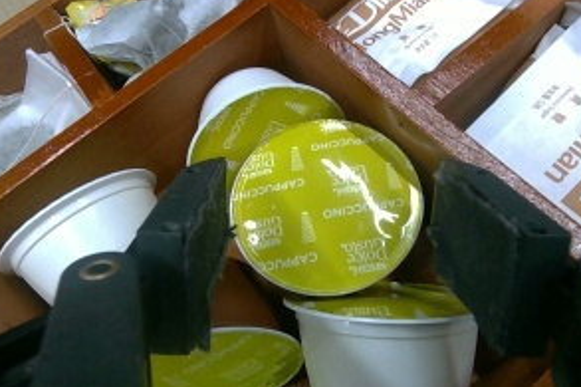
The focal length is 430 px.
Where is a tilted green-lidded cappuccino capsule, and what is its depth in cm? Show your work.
Position in the image: (326, 207)
Edges: (326, 120), (326, 296)
Span in pixels = 296 - 120 = 176 px
True span ~ 4.7 cm
Distance = focal length * true span / span in pixels = 430 * 4.7 / 176 = 11.5 cm
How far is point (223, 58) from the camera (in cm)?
14.0
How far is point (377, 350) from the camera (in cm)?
9.2
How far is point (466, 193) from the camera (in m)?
0.075
